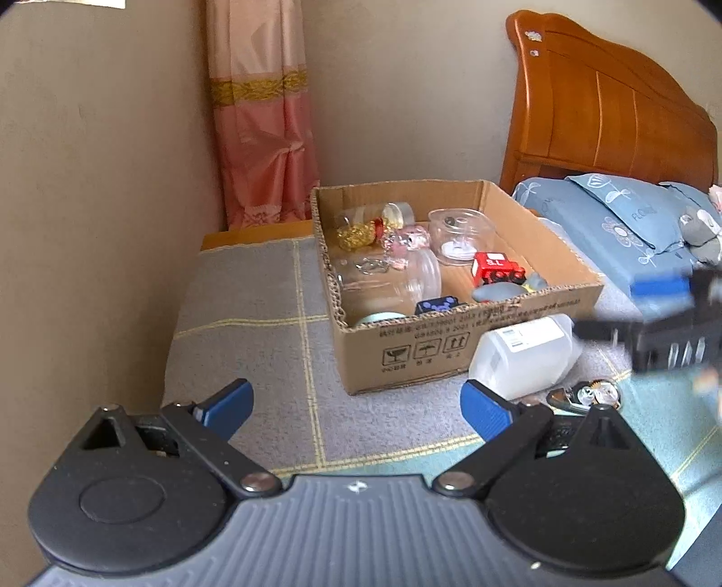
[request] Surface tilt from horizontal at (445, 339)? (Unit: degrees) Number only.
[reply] 88
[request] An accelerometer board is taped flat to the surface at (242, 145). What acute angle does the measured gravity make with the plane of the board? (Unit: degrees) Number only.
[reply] 11
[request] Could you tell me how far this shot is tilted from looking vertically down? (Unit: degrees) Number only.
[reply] 49
